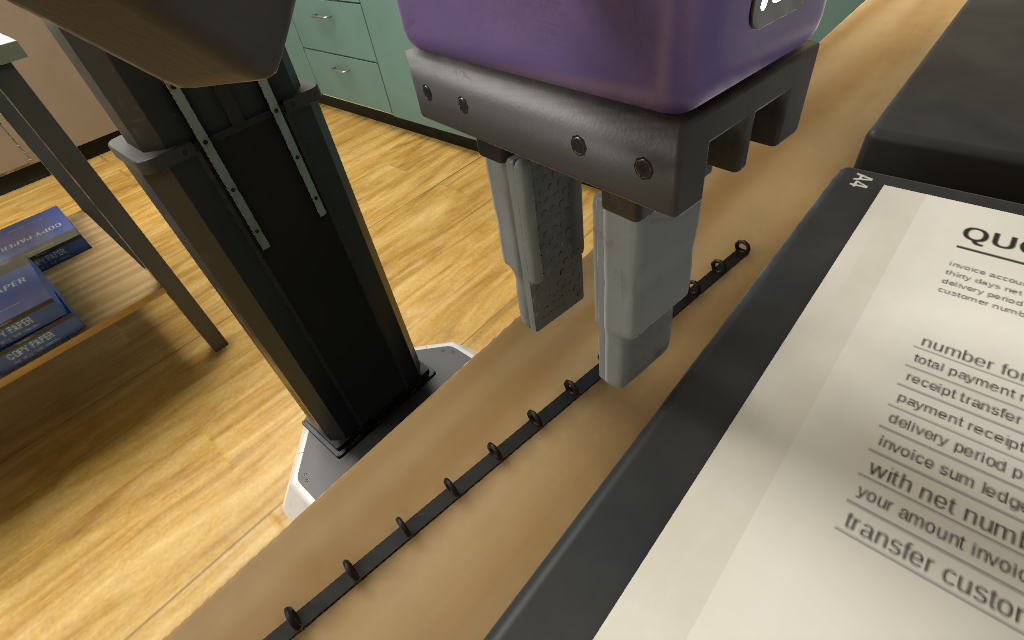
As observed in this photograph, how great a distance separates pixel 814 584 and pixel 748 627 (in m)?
0.02

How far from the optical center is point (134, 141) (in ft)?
1.76

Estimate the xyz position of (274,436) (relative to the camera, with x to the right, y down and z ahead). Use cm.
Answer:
(-61.1, 30.0, 128.7)

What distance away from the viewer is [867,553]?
128 millimetres

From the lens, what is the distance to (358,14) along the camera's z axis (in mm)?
2158

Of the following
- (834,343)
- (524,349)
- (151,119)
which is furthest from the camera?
(151,119)

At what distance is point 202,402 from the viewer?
4.595ft

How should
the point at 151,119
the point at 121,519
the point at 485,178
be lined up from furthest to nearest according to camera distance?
the point at 485,178
the point at 121,519
the point at 151,119

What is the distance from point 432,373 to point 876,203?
886 mm

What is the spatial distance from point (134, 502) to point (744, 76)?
153.6cm

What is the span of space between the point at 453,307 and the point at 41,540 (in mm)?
1132

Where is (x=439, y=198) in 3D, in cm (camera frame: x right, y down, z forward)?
(-29.3, -49.2, 202.5)

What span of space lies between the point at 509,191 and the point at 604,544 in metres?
0.11

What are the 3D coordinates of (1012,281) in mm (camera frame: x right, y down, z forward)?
(185, -14, 185)

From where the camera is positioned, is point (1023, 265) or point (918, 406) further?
point (1023, 265)

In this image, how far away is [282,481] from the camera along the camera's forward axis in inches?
46.90

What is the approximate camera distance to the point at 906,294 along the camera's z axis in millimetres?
187

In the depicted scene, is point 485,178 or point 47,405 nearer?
point 47,405

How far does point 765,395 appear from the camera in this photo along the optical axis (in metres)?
0.16

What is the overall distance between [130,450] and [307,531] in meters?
1.48

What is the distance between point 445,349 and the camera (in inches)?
42.77

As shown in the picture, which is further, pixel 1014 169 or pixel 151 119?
pixel 151 119

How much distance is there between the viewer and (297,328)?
2.465 ft
